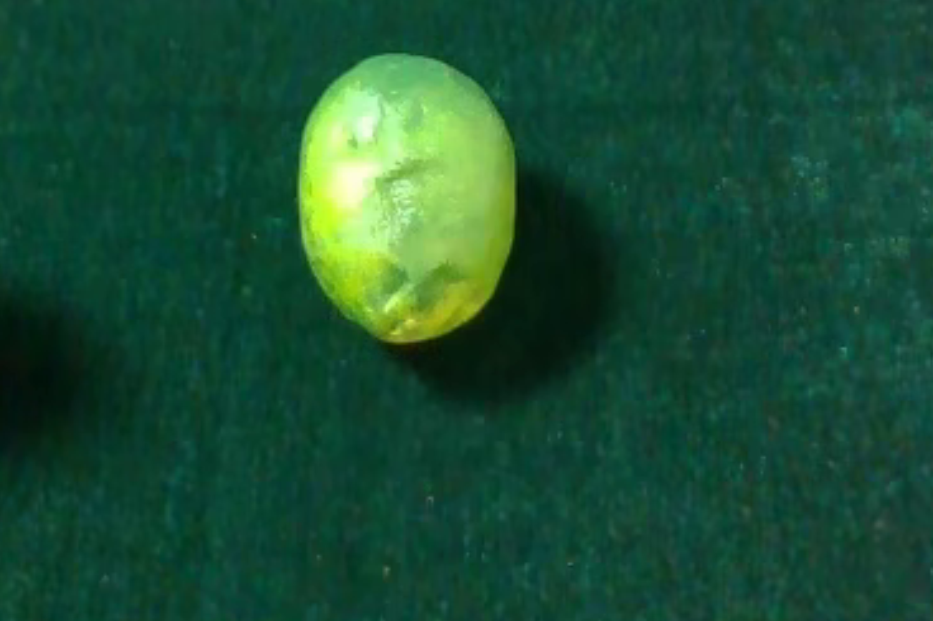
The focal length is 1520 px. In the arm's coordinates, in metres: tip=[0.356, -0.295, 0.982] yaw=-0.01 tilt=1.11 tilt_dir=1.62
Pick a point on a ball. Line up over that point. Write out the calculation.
Ball: pixel (406, 196)
Going straight down, the gripper lands: below the image
Offset right in the image ≈ -0.005 m
Offset up in the image ≈ 0.189 m
Image right, in the arm's axes = (cos(yaw), sin(yaw)) = (cos(-0.01), sin(-0.01)) = (1.000, -0.010)
Image up, in the arm's axes = (-sin(yaw), cos(yaw)) = (0.010, 1.000)
Move = offset right · image right + offset up · image up = -0.005 · (1.000, -0.010) + 0.189 · (0.010, 1.000) = (-0.003, 0.189) m
Target = tip + move = (0.356, -0.295) + (-0.003, 0.189) = (0.353, -0.106) m
Distance to move = √((-0.003)² + 0.189²) = 0.189 m
Already lined up (within 0.02 m)? 0.189 ≥ 0.02, so no
